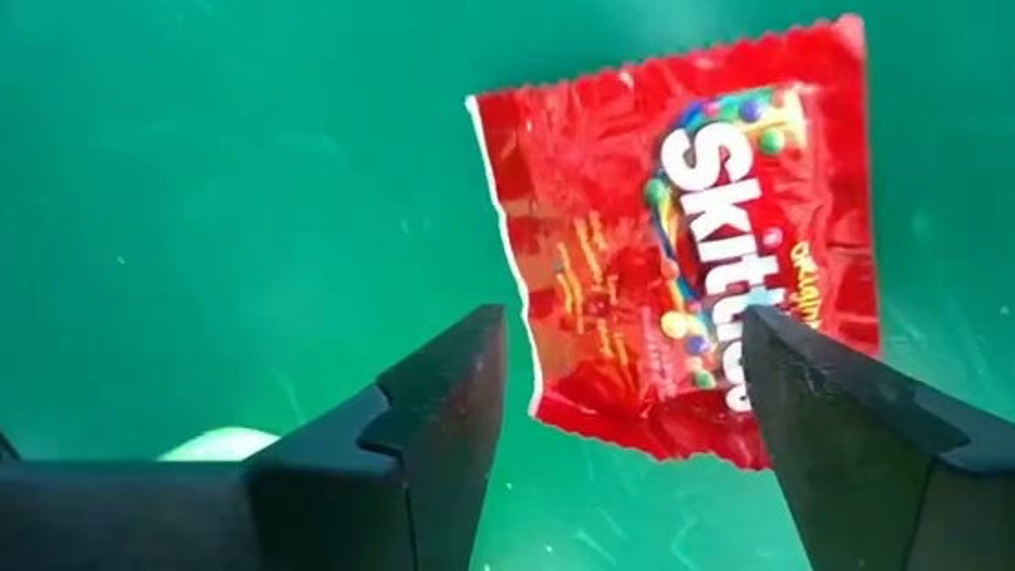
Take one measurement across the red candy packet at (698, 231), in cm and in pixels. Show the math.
Physical size ≈ 8.1 cm
Edges: (664, 58), (746, 467)
Size in pixels = √((746 − 664)² + (467 − 58)²) = 417 px
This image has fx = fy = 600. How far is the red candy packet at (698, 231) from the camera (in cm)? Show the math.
Distance = focal length × physical size ÷ size in pixels = 600 × 8.1 ÷ 417 = 11.7 cm
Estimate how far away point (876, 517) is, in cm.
6.8
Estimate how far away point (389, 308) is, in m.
0.150
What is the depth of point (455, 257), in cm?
13.7
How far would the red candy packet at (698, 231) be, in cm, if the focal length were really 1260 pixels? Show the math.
Distance = focal length × physical size ÷ size in pixels = 1260 × 8.1 ÷ 417 = 24.5 cm
